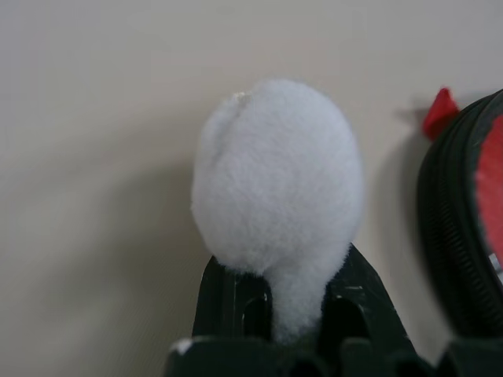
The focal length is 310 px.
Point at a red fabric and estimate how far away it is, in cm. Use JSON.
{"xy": [444, 110], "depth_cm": 14.9}
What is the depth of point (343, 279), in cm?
6.4
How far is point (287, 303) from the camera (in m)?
0.063
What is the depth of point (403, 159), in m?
0.145
